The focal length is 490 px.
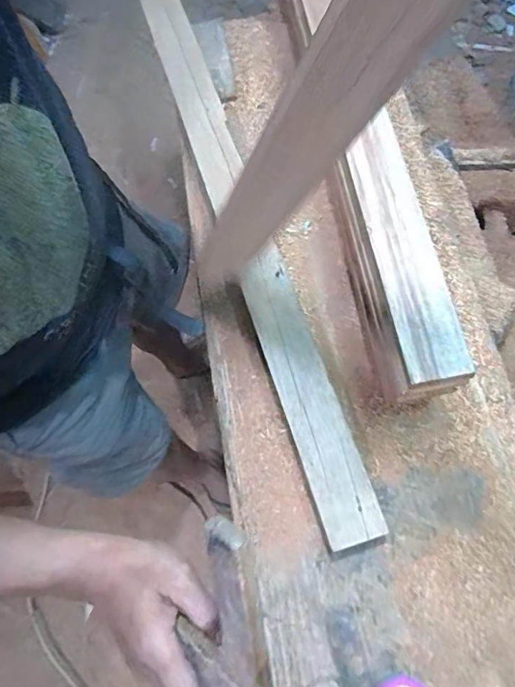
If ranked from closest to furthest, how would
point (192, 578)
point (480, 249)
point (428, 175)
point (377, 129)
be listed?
point (192, 578), point (377, 129), point (428, 175), point (480, 249)

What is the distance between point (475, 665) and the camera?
0.635 m

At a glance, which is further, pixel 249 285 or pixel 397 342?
pixel 249 285

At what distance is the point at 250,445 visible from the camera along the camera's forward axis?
72.5 centimetres

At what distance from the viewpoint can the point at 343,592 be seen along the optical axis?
2.192ft

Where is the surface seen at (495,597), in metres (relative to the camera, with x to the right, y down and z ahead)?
(0.292, 0.306, 0.644)

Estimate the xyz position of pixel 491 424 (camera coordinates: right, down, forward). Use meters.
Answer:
(0.322, 0.108, 0.693)

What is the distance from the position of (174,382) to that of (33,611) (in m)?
0.653

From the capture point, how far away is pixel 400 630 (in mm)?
650

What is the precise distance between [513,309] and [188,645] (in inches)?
29.67

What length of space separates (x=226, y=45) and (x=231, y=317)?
21.73 inches

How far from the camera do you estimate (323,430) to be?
0.672 m

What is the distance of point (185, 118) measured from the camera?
83.2 cm

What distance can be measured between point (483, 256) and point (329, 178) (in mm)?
410

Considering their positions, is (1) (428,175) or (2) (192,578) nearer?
(2) (192,578)

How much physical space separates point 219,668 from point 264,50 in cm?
96.0

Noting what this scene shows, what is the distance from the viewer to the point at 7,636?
1295 millimetres

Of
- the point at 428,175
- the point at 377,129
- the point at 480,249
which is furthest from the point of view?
the point at 480,249

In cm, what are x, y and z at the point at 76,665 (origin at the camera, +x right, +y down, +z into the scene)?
(-42.1, 73.8, 126.3)

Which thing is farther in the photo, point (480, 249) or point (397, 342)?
point (480, 249)

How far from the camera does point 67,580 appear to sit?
1.385 feet

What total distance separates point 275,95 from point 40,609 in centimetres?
134.2

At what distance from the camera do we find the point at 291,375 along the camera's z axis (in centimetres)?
69.3
